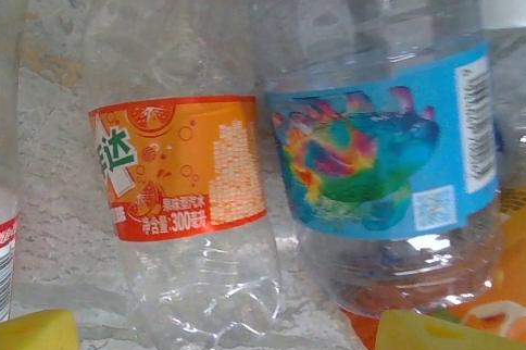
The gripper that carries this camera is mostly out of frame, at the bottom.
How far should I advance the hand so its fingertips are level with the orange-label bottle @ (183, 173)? 4 cm in the pointing direction.
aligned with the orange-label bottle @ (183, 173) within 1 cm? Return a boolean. false
